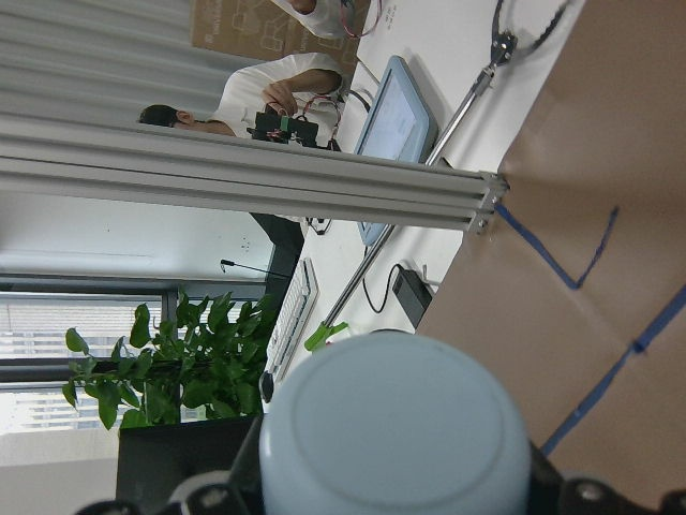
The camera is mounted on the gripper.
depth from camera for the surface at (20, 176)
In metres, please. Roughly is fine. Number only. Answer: 0.38
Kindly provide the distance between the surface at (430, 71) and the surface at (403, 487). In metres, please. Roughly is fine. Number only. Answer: 0.83
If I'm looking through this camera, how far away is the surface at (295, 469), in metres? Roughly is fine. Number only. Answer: 0.10
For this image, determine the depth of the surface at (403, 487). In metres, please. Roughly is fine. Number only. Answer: 0.10
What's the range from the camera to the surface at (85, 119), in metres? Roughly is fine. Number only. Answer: 0.39
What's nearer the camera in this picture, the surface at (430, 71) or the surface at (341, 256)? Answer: surface at (430, 71)
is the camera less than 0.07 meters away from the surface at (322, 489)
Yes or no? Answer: No
